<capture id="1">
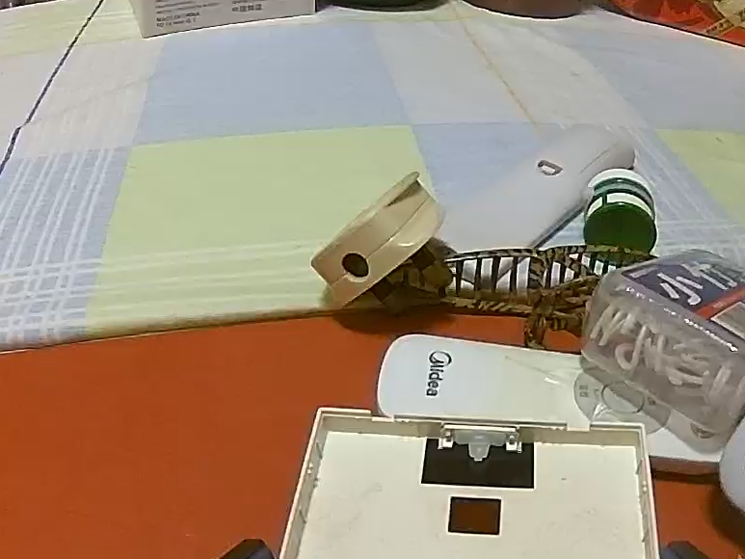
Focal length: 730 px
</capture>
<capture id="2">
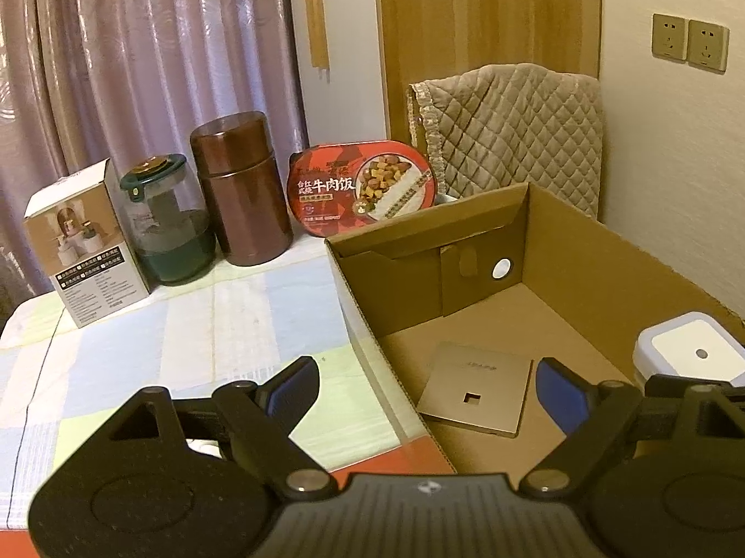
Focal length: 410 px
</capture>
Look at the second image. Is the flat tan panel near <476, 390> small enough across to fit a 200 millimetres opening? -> Yes.
